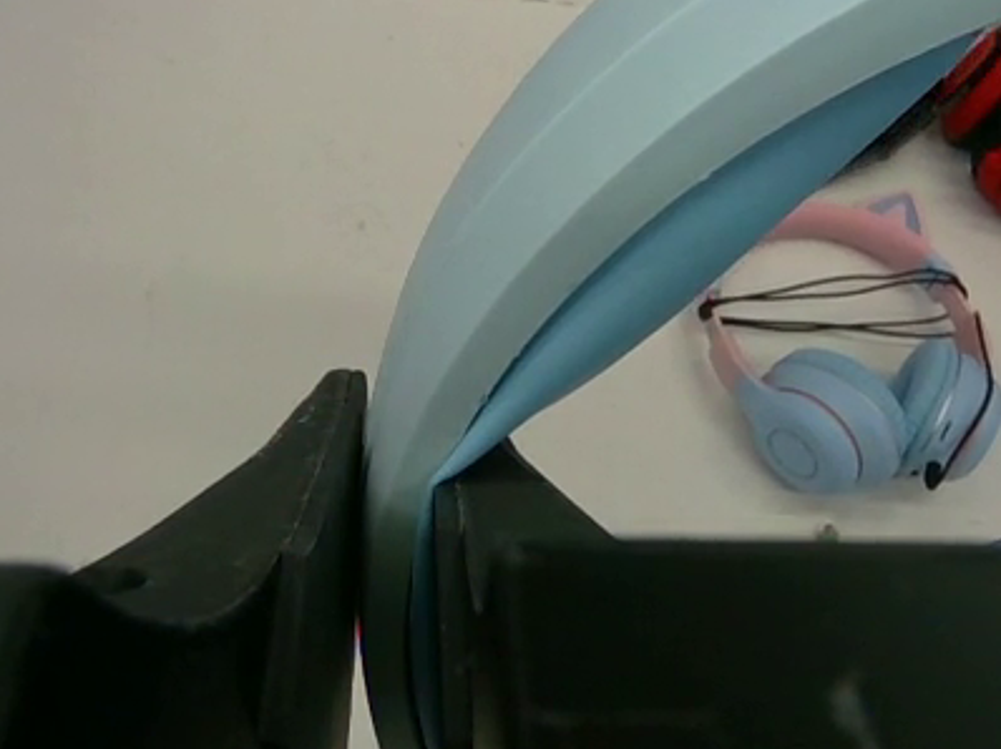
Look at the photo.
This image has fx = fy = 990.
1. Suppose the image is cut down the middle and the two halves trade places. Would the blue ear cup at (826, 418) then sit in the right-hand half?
no
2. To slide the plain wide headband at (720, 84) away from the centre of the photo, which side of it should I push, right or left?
left
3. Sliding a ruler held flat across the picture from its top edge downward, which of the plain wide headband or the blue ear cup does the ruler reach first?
the plain wide headband
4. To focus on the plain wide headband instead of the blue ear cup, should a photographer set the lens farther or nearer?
nearer
